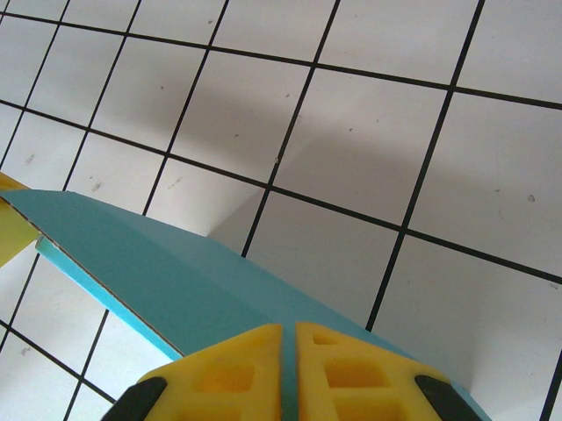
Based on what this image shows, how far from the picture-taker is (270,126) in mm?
268

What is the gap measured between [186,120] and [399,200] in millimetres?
186

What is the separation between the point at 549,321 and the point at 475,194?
3.18 inches

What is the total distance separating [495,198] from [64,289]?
0.347m

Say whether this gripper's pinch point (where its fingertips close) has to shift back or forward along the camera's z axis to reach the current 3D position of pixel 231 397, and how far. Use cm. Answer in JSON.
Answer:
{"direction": "back", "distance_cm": 3.5}

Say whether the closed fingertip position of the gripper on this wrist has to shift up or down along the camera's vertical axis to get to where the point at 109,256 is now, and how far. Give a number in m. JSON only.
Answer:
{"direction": "up", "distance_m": 0.019}

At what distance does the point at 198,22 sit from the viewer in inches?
12.15

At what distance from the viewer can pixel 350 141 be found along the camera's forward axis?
0.245 m

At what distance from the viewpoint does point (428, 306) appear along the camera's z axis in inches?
8.34

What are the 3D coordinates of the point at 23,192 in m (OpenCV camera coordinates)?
(-0.102, -0.009, 0.136)

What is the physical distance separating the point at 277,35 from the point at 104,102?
0.584 ft

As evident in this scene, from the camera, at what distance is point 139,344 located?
0.896ft

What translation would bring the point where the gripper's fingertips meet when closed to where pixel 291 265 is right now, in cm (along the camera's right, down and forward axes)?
(0.5, 0.2, 15.1)

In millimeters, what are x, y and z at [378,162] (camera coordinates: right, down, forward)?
(67, -35, 236)

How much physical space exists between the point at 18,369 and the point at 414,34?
42.9 centimetres

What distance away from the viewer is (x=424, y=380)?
61 mm

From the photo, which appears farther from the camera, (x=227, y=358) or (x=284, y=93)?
(x=284, y=93)

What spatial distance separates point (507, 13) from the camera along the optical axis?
0.738ft

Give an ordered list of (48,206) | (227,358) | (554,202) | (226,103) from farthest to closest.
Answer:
(226,103)
(554,202)
(48,206)
(227,358)

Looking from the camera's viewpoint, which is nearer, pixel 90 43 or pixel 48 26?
pixel 90 43

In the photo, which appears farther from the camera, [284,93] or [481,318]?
[284,93]

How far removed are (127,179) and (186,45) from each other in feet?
0.430

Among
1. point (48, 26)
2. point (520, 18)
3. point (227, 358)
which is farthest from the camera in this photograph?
point (48, 26)

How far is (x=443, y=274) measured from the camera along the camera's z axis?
0.212m

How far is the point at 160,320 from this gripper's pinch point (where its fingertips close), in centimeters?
3.7

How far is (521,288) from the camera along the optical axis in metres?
0.198

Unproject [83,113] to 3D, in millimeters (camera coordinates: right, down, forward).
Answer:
(-193, -98, 336)
